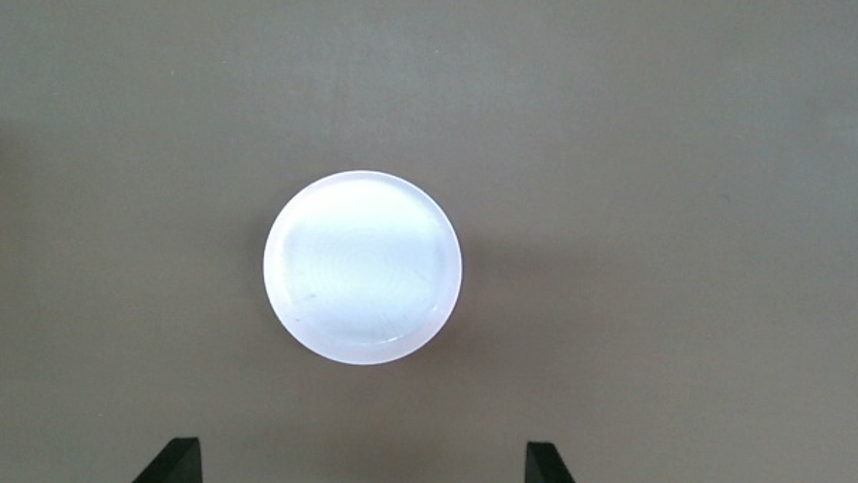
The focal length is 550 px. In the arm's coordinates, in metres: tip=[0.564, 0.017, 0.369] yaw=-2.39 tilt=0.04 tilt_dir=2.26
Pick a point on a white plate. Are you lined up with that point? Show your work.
White plate: at (361, 250)
Going straight down, the gripper lands at: (390, 255)
Gap right in the image ≈ -0.027 m
Gap up in the image ≈ 0.005 m
Image right, in the arm's axes = (cos(yaw), sin(yaw)) = (cos(-2.39), sin(-2.39)) = (-0.731, -0.683)
Image up, in the arm's axes = (-sin(yaw), cos(yaw)) = (0.683, -0.731)
Move = gap right × image right + gap up × image up = -0.027 × (-0.731, -0.683) + 0.005 × (0.683, -0.731) = (0.023, 0.015) m
New position = tip + move = (0.564, 0.017) + (0.023, 0.015) = (0.587, 0.032) m
Length of the move = √(0.023² + 0.015²) = 0.027 m
Lined up (within 0.02 m)? 0.027 ≥ 0.02, so no
